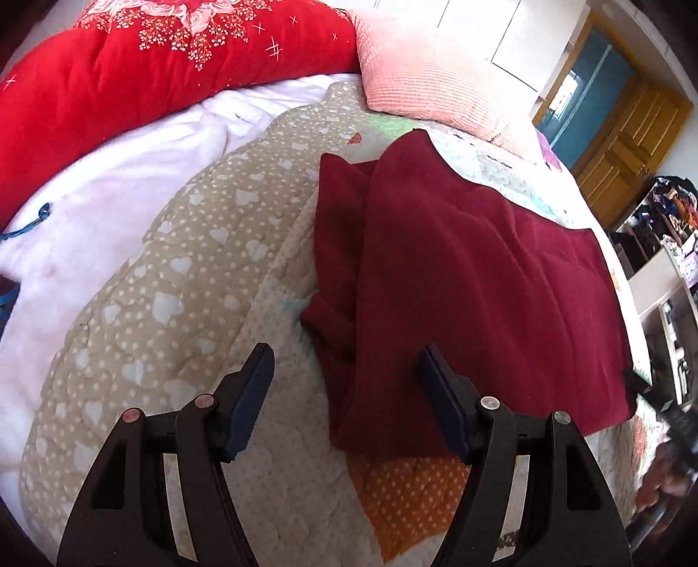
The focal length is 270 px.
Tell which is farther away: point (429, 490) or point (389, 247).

point (389, 247)

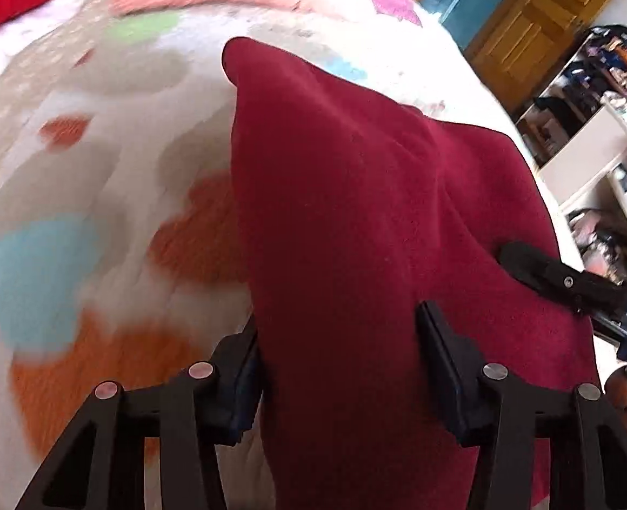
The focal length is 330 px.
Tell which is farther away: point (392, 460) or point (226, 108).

point (226, 108)

